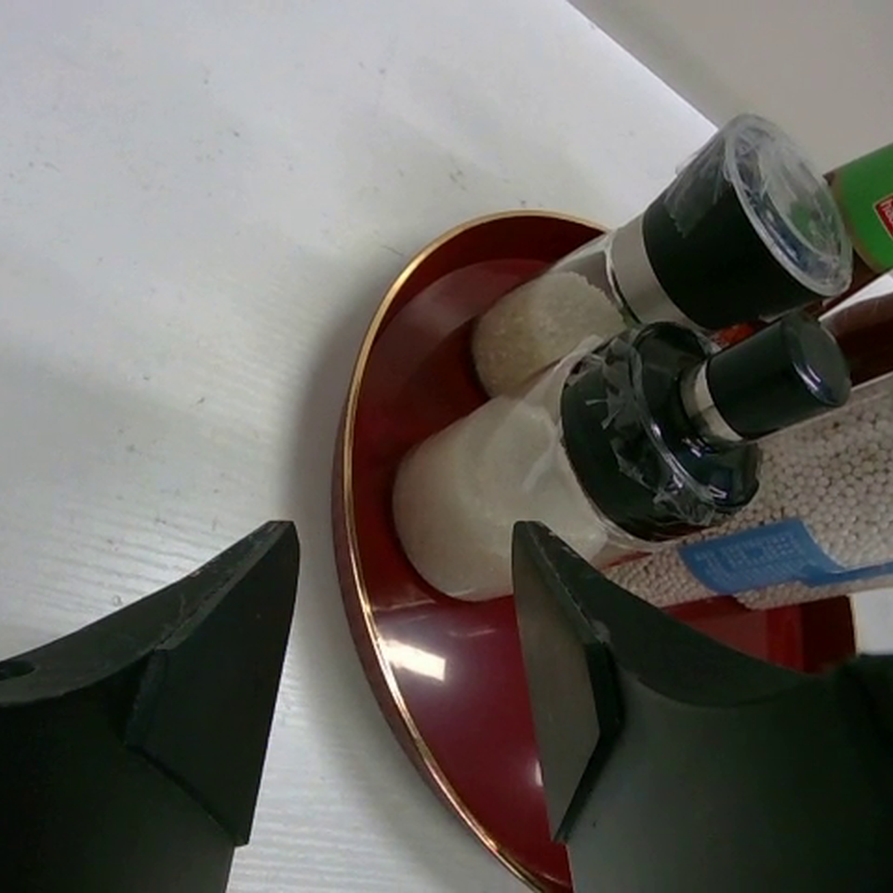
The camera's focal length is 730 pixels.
The true width of the black cap at 776,380 is 23 millimetres.
Looking through the camera, the round red tray at 441,659 is about 254 millimetres away.
The distance between the lens and the black cap at 776,380 is 162 millimetres.
The maximum extent of the black cap at 776,380 is roughly 35 millimetres.
